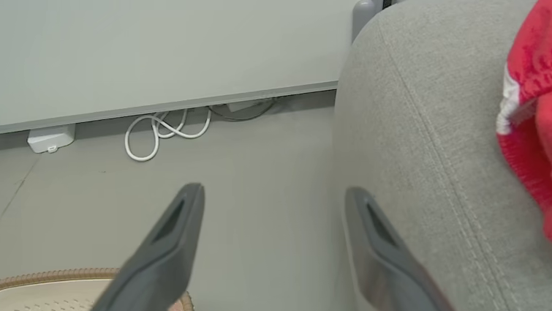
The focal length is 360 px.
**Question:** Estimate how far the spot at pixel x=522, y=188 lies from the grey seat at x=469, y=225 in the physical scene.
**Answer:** about 3.2 cm

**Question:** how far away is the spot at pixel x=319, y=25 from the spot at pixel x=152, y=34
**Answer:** about 30.9 cm

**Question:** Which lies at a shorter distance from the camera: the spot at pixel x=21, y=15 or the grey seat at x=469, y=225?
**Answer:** the grey seat at x=469, y=225

